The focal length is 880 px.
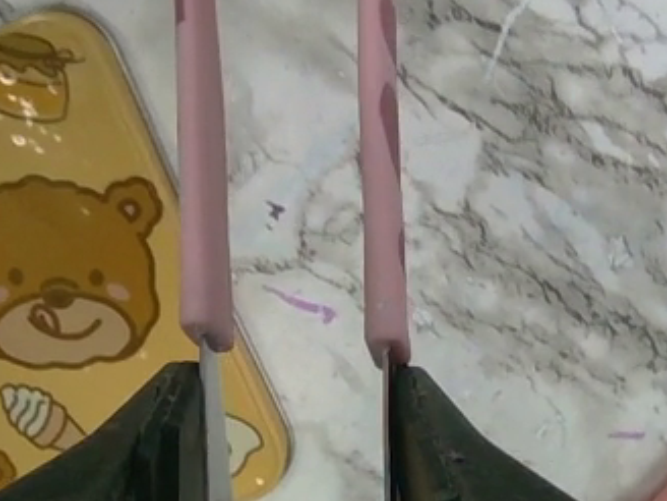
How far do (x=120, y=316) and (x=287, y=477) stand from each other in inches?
3.35

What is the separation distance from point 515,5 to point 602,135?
0.050 meters

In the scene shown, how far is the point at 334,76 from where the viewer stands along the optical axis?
0.287 meters

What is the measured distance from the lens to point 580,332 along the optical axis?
30.0 cm

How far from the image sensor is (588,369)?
0.993 feet

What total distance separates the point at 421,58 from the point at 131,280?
122mm

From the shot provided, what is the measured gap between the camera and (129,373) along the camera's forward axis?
311mm

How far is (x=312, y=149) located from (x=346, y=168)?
0.013m

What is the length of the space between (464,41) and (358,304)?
94 mm

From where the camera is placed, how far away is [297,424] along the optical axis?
31.9 centimetres

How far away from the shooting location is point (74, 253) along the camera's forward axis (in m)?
0.303

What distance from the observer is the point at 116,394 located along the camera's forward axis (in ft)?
1.030

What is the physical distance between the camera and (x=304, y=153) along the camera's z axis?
0.294 meters

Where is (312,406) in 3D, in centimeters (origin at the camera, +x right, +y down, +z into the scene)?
(-0.8, 5.6, 31.7)

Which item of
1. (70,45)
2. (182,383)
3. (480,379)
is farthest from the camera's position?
(480,379)

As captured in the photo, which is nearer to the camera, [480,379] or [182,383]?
[182,383]

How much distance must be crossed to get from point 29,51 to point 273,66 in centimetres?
7.8

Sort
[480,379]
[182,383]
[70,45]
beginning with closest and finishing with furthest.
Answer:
[182,383], [70,45], [480,379]

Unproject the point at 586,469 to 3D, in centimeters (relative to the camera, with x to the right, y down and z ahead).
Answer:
(9.0, 7.8, 31.2)

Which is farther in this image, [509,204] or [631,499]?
[631,499]

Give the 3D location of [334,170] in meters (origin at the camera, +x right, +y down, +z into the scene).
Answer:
(0.000, -0.027, 0.295)

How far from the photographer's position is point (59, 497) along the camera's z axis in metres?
0.088

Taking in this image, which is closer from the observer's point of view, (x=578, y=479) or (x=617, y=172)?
(x=617, y=172)
